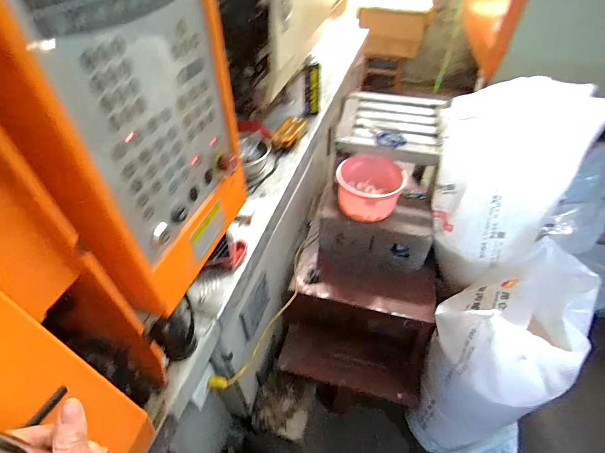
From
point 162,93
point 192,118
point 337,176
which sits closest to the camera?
point 162,93

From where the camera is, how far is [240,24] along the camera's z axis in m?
1.011

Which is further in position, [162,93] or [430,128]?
[430,128]

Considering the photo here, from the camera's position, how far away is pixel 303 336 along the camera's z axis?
48.71 inches

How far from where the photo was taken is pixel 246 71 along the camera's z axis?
1105 millimetres

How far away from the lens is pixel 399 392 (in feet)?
3.610

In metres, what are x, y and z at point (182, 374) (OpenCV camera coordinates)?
(-0.220, 0.272, 0.600)

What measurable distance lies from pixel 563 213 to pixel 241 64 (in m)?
1.609

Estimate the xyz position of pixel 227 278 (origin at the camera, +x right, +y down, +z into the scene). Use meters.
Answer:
(-0.169, 0.116, 0.738)

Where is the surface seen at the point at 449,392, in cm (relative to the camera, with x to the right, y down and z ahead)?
(42.7, 48.2, 95.0)

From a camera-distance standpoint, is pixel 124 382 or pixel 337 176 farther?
pixel 337 176

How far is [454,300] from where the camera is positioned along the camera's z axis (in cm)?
100.0

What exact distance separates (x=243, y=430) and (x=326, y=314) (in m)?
0.503

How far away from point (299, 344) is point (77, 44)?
1.142 meters

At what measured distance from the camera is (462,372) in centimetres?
88.2

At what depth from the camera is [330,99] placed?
132.7 cm

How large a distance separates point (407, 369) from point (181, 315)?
31.87 inches

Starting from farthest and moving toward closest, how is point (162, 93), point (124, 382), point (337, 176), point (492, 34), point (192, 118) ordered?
point (492, 34), point (337, 176), point (124, 382), point (192, 118), point (162, 93)

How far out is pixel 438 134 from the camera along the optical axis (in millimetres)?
1169

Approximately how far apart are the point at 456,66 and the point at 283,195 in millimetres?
2001

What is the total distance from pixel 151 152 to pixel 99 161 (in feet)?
0.251

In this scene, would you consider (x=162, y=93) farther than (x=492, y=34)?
No

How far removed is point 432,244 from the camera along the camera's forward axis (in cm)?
107.7
